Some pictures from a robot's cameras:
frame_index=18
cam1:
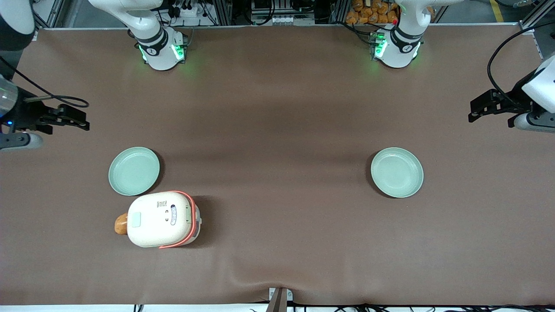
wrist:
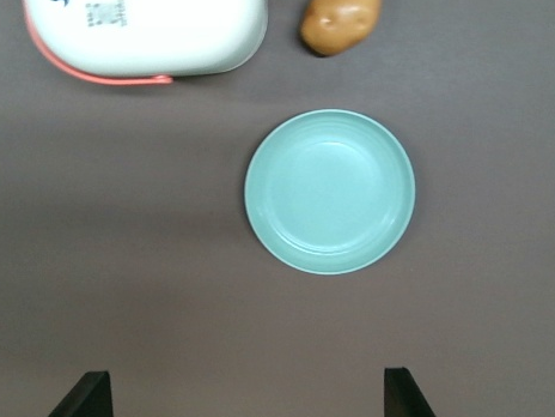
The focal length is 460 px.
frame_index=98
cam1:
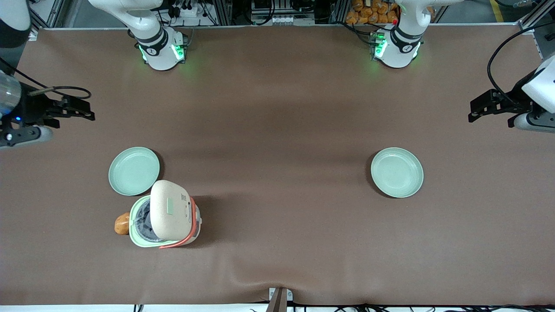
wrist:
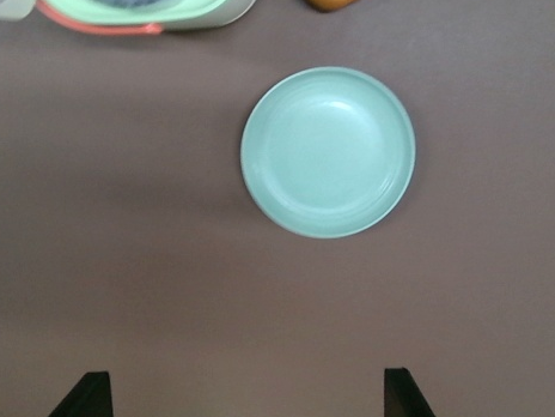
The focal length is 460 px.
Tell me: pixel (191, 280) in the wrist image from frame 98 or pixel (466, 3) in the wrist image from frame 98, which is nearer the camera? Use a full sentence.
Pixel (191, 280) in the wrist image from frame 98 and pixel (466, 3) in the wrist image from frame 98 differ in depth, and the closer of them is pixel (466, 3) in the wrist image from frame 98.
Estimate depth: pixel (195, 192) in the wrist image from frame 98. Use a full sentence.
Pixel (195, 192) in the wrist image from frame 98 sits 22.7 inches from the camera.
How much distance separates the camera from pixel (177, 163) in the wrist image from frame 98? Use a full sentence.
The camera is separated from pixel (177, 163) in the wrist image from frame 98 by 22.3 inches.
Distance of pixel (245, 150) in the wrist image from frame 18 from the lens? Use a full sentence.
The distance between the lens and pixel (245, 150) in the wrist image from frame 18 is 21.8 inches.
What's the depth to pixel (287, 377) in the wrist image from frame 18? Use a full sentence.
The estimated depth of pixel (287, 377) in the wrist image from frame 18 from the camera is 24.4 inches.
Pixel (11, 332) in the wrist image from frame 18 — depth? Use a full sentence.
The distance between the lens and pixel (11, 332) in the wrist image from frame 18 is 24.3 inches.
